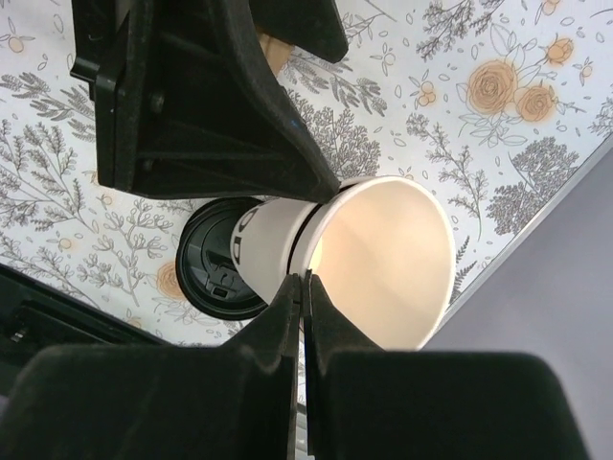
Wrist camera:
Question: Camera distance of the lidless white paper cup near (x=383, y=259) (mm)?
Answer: 207

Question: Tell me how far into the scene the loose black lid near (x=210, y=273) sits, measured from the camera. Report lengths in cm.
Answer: 29.6

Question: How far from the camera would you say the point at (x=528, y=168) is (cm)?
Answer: 31.9

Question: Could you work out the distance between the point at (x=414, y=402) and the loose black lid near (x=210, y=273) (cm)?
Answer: 27.9

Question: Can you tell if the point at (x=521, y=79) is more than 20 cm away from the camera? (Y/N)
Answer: Y

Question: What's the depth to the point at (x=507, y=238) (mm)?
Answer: 343

